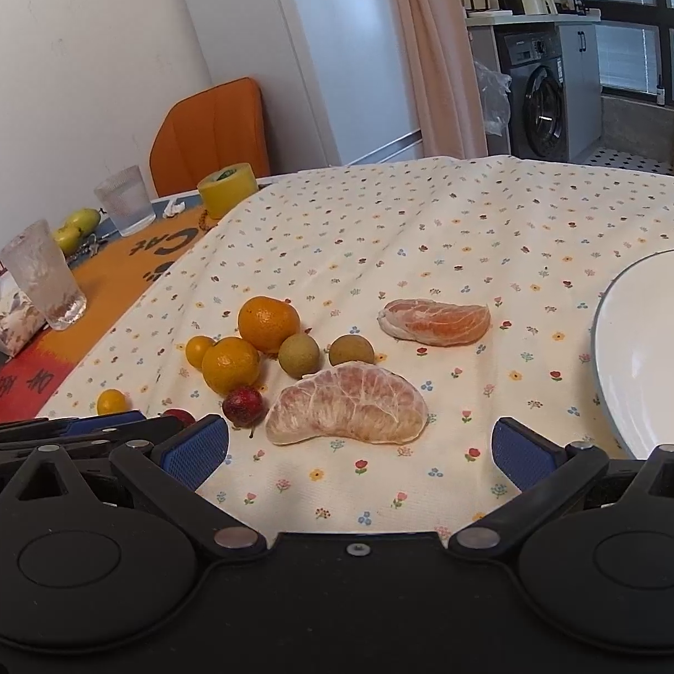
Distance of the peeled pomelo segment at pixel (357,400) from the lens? It's about 22.0 cm away.
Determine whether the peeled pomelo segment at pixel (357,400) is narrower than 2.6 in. Yes
